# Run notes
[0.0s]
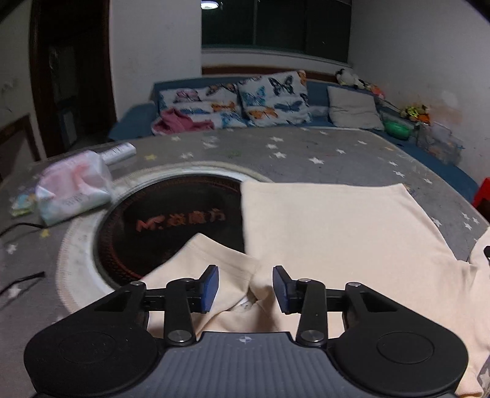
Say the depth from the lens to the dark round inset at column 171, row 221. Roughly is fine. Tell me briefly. It's roughly 27 cm from the lens.
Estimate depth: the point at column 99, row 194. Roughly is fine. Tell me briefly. Around 27 cm.
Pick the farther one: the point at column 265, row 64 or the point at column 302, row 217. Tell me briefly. I think the point at column 265, row 64.
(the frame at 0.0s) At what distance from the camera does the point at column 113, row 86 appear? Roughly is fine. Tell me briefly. Around 144 cm.
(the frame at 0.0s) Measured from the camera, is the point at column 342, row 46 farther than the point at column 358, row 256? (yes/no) Yes
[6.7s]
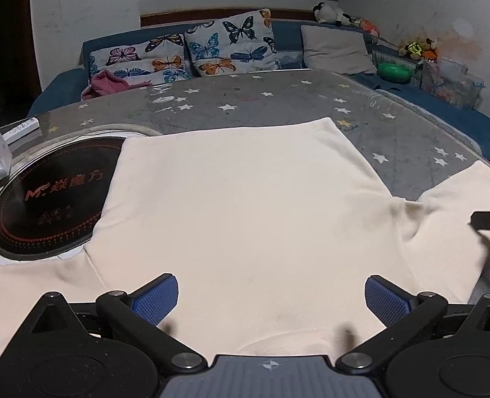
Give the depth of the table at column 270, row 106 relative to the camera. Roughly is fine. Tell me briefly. It's roughly 47 cm from the lens.
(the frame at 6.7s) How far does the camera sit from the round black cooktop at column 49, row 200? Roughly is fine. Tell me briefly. 28 cm.
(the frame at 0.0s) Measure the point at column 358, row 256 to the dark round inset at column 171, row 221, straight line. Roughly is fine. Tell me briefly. Just about 22 cm.
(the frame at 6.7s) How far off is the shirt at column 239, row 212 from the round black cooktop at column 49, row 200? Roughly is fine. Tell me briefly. About 23 cm.
